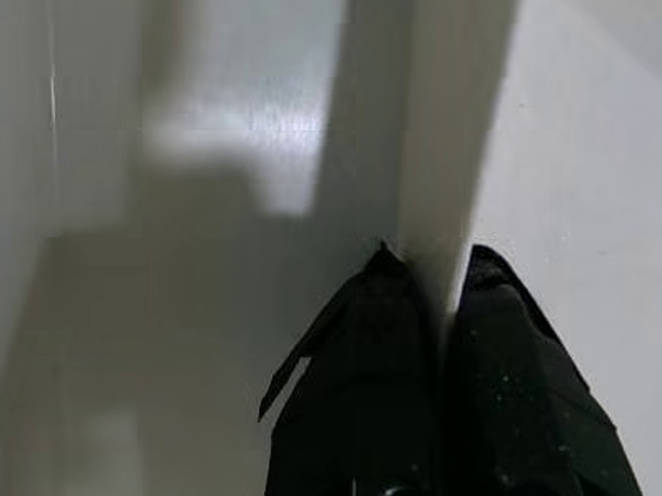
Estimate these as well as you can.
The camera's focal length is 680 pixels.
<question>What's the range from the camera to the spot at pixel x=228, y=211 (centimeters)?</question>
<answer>Maybe 10 cm.</answer>
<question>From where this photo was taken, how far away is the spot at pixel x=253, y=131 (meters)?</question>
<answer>About 0.11 m from the camera.</answer>
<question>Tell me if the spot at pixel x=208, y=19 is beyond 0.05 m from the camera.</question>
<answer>yes</answer>
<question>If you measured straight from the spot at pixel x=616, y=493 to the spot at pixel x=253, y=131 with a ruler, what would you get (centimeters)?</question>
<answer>Straight line: 7 cm.</answer>
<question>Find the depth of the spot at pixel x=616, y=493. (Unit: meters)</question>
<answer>0.06 m or so.</answer>
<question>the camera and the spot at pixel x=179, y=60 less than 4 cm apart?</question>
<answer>no</answer>
